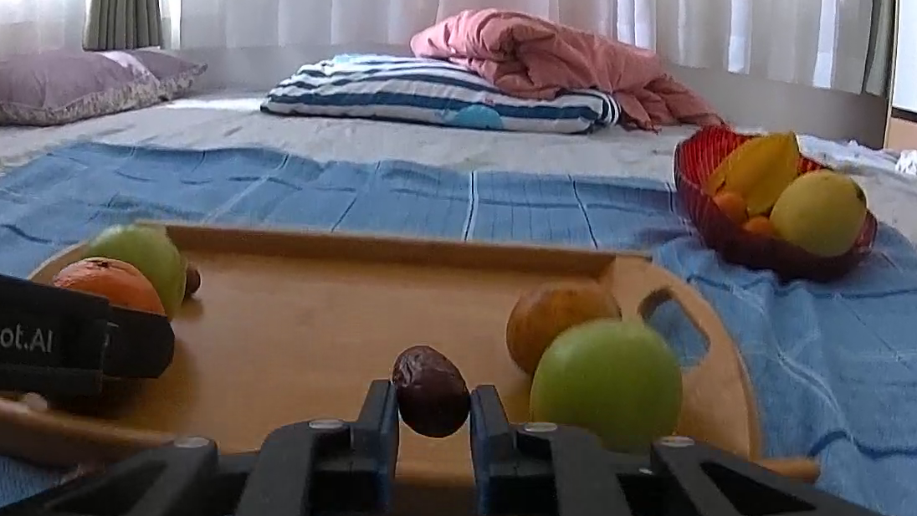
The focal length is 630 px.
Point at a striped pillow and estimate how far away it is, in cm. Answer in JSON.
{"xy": [369, 88], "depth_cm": 121.5}
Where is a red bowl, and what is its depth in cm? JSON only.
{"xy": [704, 151], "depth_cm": 59.8}
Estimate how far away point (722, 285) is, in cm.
42.6
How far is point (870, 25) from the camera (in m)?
1.477
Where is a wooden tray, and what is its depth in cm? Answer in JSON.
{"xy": [285, 333], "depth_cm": 32.8}
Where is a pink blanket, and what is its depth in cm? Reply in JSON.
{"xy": [523, 53], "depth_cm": 117.6}
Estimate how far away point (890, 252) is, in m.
0.505
